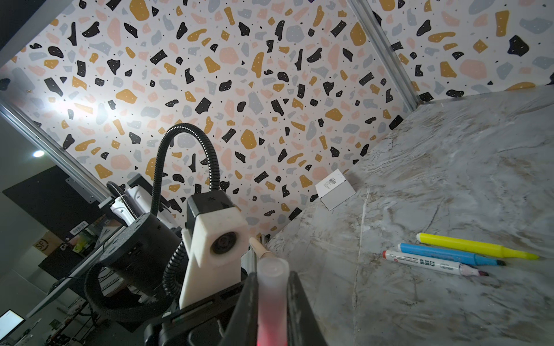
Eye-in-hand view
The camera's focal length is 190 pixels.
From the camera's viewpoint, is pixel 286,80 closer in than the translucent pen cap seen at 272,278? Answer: No.
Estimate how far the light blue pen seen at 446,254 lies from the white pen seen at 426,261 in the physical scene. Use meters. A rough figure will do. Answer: 0.03 m.
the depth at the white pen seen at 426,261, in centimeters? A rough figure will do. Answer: 29 cm.
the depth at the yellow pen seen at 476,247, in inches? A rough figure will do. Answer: 10 in.
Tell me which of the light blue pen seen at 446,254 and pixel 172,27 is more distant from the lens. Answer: Pixel 172,27.
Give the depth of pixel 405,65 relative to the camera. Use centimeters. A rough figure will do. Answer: 65 cm.
